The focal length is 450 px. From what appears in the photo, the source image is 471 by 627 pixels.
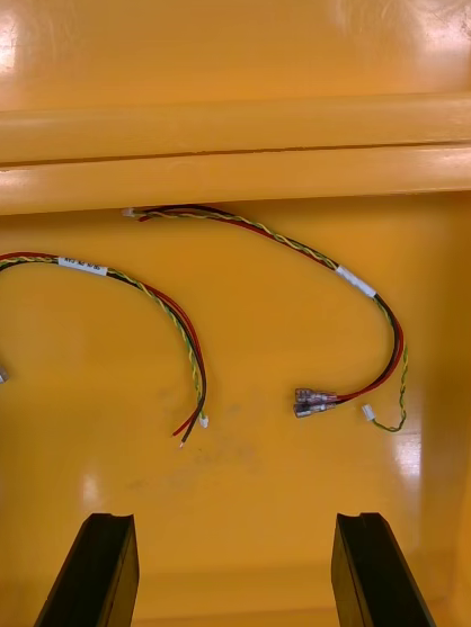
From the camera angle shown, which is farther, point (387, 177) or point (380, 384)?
point (380, 384)

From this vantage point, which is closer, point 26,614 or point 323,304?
point 323,304

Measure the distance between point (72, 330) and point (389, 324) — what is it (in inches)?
6.43

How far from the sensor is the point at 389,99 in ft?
0.47

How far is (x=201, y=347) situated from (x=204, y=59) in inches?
5.28

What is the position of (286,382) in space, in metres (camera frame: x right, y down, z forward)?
(0.028, 0.037, 0.240)

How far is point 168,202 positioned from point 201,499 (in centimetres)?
18.5

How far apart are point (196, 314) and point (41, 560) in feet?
0.61

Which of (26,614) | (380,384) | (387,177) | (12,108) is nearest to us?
(387,177)

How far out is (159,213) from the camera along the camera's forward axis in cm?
20.8

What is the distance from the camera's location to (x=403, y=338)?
23.4 centimetres

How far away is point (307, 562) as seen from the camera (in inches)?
11.00

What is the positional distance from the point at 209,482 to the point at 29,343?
0.412 ft

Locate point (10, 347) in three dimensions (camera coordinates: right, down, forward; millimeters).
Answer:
(-116, 17, 228)

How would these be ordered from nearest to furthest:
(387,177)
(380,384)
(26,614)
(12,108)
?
(387,177) → (12,108) → (380,384) → (26,614)

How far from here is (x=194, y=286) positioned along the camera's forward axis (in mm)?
222

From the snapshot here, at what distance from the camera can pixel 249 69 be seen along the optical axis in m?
0.19

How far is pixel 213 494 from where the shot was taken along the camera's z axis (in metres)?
0.26

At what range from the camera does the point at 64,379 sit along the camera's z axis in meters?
0.23

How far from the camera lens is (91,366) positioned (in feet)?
0.76

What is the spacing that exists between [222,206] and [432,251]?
0.350ft

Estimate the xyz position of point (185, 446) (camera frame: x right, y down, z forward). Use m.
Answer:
(-0.028, 0.075, 0.249)

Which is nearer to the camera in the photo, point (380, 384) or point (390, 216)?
point (390, 216)
